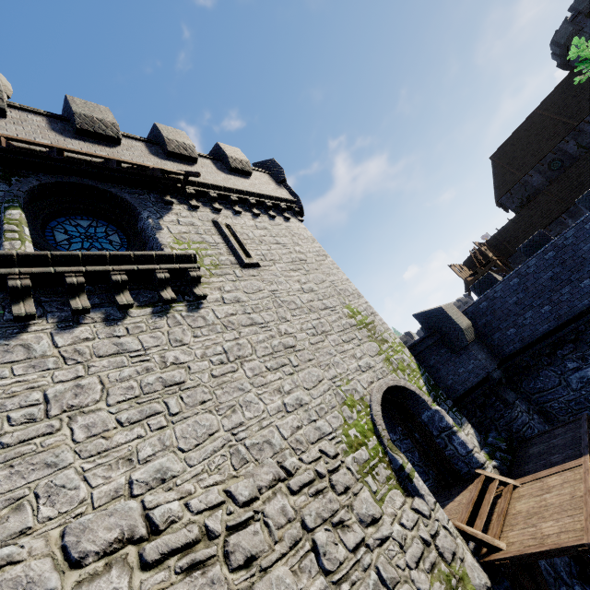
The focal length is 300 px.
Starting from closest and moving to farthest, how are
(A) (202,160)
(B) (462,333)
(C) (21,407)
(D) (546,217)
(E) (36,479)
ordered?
(E) (36,479)
(C) (21,407)
(B) (462,333)
(A) (202,160)
(D) (546,217)

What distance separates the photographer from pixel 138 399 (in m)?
5.70

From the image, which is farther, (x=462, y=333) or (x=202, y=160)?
(x=202, y=160)

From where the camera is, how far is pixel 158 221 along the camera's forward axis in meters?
9.28

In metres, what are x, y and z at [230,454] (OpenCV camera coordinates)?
(-1.28, 3.19, 5.88)

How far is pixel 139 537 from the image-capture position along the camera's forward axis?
408cm

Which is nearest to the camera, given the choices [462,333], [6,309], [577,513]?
[6,309]

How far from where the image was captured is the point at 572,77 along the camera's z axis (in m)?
32.1

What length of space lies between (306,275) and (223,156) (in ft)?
24.4

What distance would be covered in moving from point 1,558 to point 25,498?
0.73 m

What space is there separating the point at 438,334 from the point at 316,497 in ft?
29.4

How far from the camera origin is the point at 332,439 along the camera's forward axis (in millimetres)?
7336

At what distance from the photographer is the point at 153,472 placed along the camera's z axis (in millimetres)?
5043

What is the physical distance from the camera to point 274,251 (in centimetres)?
1206

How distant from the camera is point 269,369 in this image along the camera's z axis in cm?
782

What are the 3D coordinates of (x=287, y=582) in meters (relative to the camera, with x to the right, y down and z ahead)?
(-0.12, 4.40, 4.52)

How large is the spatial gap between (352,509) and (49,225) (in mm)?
10623

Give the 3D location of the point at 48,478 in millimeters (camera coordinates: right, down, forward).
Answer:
(-3638, 2713, 4352)

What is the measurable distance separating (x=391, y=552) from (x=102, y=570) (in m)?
4.98

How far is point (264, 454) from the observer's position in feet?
20.4

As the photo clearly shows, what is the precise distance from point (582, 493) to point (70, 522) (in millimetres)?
9990

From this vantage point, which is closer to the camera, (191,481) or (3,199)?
(191,481)

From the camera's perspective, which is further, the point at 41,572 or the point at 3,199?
the point at 3,199
